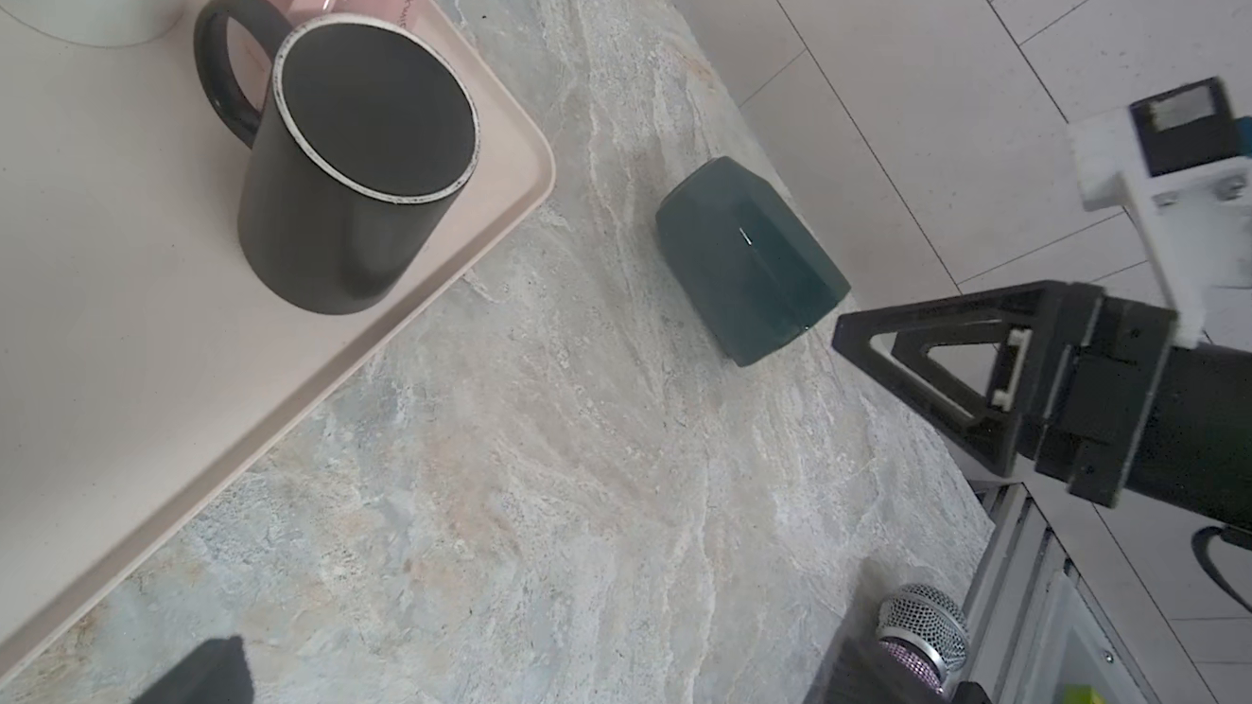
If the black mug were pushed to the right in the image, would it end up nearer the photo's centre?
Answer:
Yes.
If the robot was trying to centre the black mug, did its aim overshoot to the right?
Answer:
Yes.
